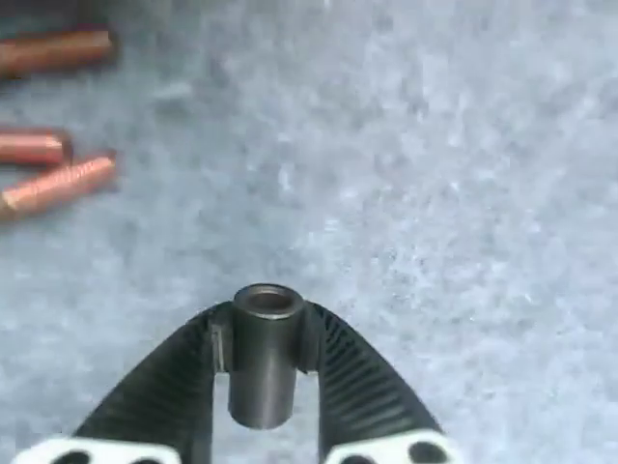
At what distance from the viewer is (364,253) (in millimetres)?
135

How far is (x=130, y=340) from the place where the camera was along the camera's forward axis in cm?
14.1

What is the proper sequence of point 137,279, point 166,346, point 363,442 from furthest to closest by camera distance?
point 137,279, point 166,346, point 363,442

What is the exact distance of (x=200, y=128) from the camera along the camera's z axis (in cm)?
12.3

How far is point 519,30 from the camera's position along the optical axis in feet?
0.385

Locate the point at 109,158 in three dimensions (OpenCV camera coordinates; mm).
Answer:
(-59, -21, 125)

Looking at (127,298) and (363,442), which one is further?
(127,298)

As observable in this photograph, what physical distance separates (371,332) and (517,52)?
0.304ft

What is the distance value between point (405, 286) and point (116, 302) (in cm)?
9.1

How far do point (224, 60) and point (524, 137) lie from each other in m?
0.087

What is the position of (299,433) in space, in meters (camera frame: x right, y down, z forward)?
(-0.006, 0.071, 0.155)

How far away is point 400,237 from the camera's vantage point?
0.134 m

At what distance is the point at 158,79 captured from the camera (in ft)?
0.392

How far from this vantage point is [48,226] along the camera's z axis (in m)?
0.131

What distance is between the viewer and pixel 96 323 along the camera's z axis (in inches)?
5.48

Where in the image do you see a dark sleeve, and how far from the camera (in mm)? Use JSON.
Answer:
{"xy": [261, 371], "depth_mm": 113}

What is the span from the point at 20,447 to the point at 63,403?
0.027 metres

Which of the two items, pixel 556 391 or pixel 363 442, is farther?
pixel 556 391
